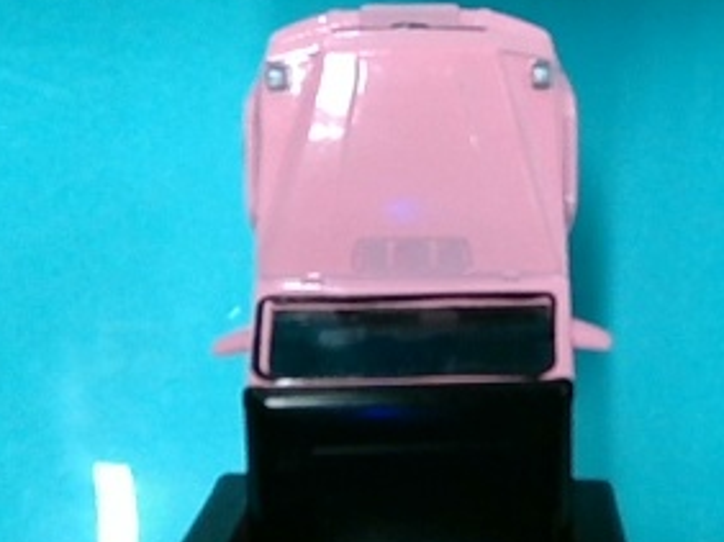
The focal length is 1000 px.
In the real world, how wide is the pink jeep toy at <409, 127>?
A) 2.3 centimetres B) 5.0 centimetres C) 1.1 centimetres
B
